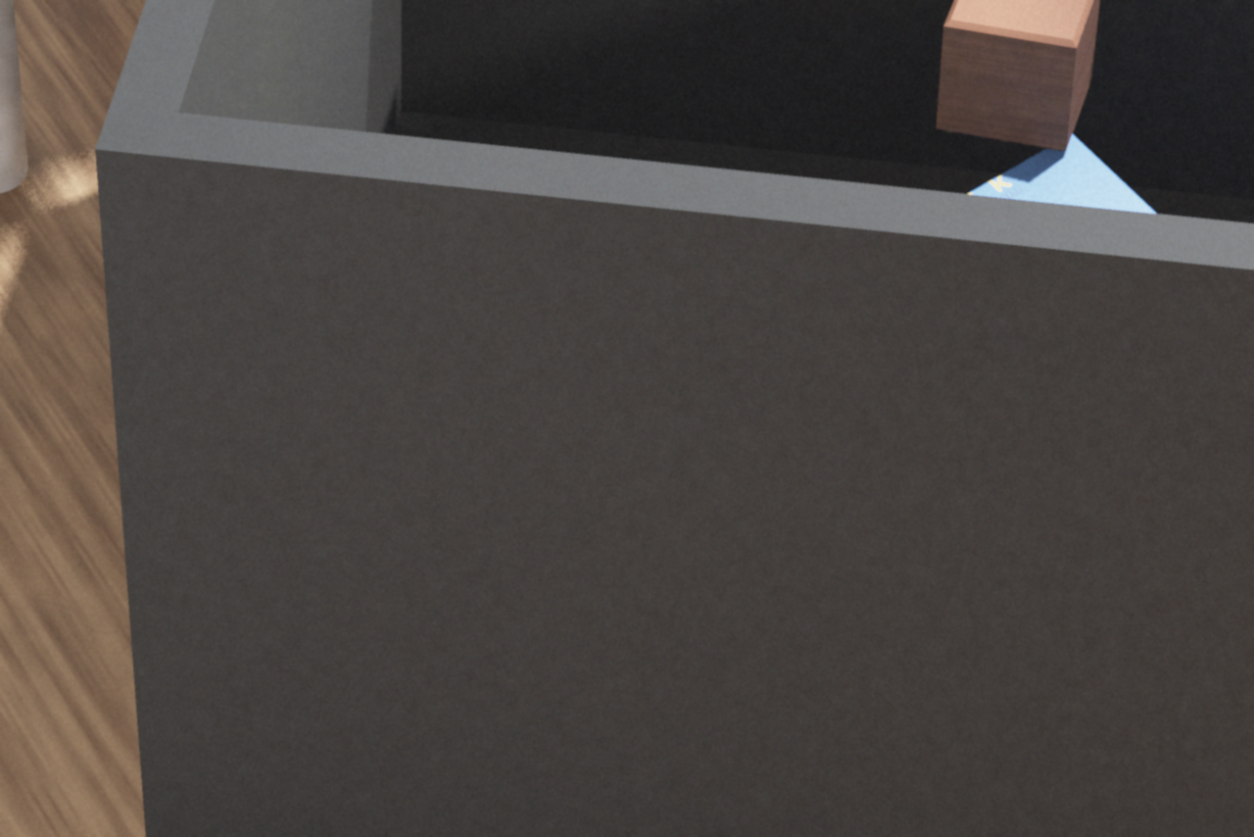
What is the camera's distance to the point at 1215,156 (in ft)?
3.576

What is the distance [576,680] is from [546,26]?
29.3 centimetres

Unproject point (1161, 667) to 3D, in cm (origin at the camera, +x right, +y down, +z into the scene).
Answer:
(11.3, 5.3, 82.1)

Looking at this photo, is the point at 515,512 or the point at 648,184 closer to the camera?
the point at 648,184

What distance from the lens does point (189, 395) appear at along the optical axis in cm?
80.0

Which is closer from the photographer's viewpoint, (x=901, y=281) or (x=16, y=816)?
(x=901, y=281)

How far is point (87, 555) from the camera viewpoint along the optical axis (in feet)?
3.230

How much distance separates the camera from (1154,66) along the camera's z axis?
107.1cm

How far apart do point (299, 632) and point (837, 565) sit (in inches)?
4.75

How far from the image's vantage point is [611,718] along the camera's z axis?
2.796 ft

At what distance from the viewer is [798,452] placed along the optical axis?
0.791 metres

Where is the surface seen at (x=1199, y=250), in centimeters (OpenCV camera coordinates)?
(11.0, -3.2, 74.8)

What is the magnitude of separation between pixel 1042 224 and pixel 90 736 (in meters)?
0.304

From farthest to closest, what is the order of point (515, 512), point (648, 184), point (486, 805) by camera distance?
1. point (486, 805)
2. point (515, 512)
3. point (648, 184)

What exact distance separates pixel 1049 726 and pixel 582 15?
0.320m

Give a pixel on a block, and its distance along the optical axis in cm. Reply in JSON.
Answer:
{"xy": [1017, 69], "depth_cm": 98.4}

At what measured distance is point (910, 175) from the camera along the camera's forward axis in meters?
1.101

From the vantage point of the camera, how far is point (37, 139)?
1103mm
